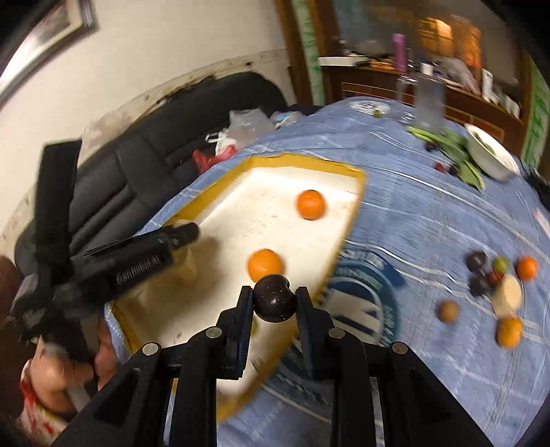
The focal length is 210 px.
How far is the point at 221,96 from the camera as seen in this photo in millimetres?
928

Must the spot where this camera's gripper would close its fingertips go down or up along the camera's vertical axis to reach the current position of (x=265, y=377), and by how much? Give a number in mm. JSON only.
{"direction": "down", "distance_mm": 51}

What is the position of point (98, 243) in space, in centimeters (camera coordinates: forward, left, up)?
(70.0, 76.4, -3.0)

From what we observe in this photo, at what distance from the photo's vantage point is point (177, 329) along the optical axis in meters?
0.185

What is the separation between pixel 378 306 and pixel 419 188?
7.53 inches

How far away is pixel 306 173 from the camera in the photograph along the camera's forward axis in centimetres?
28.2

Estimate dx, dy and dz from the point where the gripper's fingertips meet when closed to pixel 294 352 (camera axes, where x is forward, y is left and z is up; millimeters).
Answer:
(30, -18, -61)

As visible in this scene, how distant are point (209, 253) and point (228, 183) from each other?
0.114 meters

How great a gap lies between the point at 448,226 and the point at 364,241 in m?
0.124

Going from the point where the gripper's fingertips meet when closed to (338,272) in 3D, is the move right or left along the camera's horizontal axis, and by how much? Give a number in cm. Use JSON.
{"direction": "right", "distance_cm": 6.5}

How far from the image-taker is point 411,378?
0.049 meters

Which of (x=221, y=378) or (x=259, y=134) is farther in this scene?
(x=259, y=134)

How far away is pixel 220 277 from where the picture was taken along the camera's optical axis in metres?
0.221

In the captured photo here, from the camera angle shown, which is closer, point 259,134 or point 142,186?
point 259,134

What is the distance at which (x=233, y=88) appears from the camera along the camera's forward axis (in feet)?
3.123

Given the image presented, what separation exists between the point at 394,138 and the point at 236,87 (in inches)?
38.85

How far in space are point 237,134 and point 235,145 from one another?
1.85 inches

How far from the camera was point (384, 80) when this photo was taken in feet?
2.481

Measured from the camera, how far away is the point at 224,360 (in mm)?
67

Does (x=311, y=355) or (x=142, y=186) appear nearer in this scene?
(x=311, y=355)

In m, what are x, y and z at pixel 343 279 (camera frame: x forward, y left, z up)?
(0.194, -0.070, -0.041)

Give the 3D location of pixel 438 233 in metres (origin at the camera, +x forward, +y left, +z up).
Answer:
(0.195, -0.200, 0.005)

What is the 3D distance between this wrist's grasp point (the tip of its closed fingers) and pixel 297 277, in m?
0.079

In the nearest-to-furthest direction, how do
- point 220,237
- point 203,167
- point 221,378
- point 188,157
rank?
1. point 221,378
2. point 220,237
3. point 203,167
4. point 188,157

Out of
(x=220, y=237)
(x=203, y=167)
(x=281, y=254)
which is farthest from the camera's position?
(x=203, y=167)

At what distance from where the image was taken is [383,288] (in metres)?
0.177

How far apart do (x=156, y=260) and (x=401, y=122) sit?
0.570 meters
